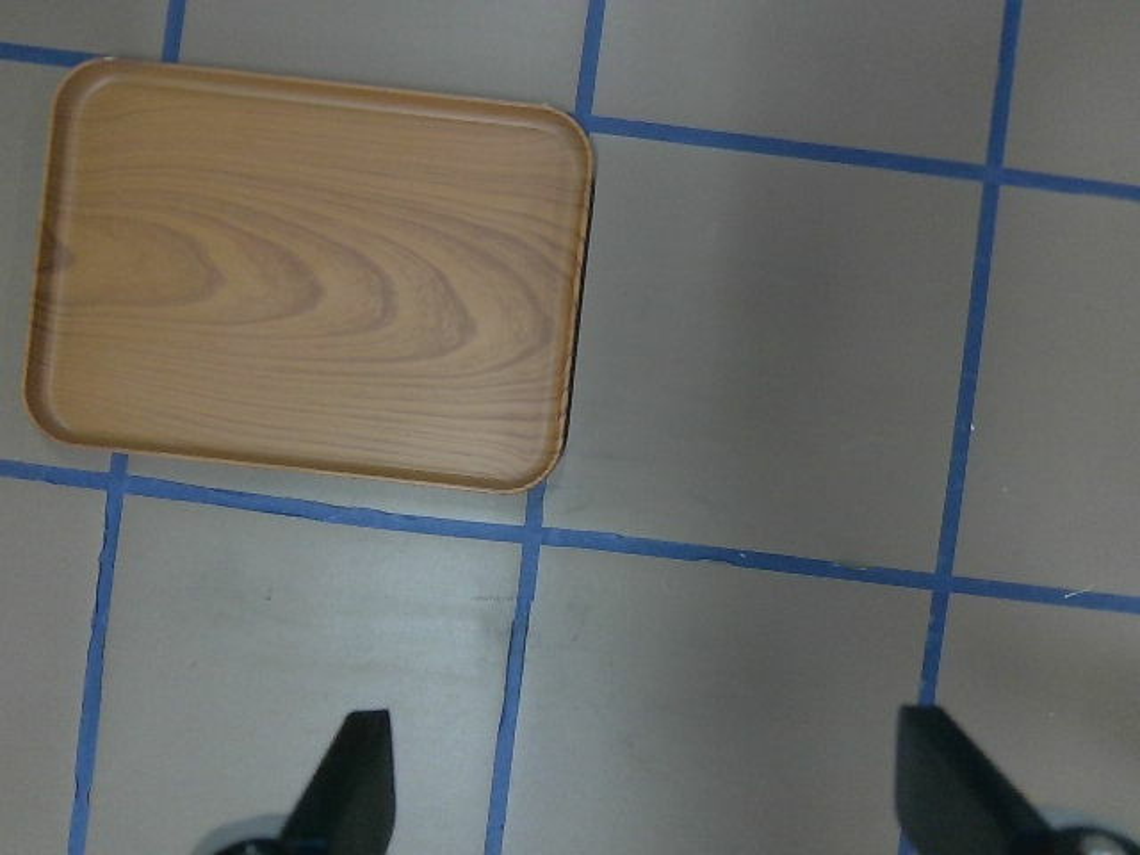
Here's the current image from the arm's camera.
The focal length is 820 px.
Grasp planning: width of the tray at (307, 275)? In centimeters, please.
around 22.3 cm
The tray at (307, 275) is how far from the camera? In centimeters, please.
around 47.7 cm
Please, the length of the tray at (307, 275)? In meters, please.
around 0.313 m
